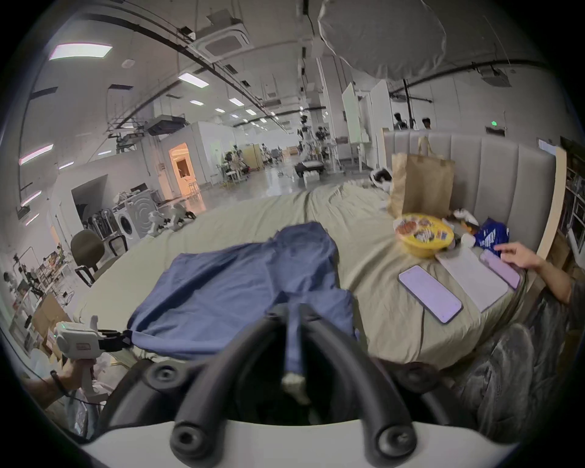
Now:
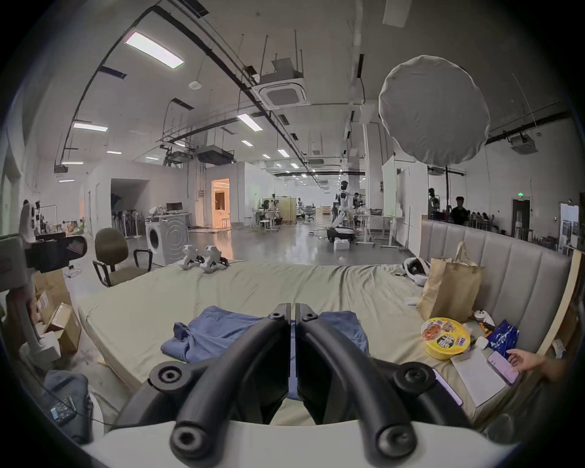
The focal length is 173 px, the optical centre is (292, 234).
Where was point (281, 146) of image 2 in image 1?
[232, 96]
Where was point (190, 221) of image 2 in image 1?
[159, 198]
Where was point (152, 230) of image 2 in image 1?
[122, 218]
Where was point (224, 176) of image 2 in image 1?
[180, 142]
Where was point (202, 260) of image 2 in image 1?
[169, 221]
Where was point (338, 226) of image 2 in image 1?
[305, 160]
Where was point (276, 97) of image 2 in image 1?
[217, 48]
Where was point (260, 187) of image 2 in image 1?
[220, 142]
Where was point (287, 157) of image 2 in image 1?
[241, 105]
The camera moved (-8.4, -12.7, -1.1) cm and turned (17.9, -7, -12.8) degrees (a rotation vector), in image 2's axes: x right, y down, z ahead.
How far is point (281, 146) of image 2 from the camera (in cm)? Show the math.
In image 1: (232, 96)
Lens distortion: too large to triangulate
Depth ≈ 740.9 cm
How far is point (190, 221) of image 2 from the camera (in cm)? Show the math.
In image 1: (159, 198)
Lens distortion: too large to triangulate
Depth ≈ 700.8 cm
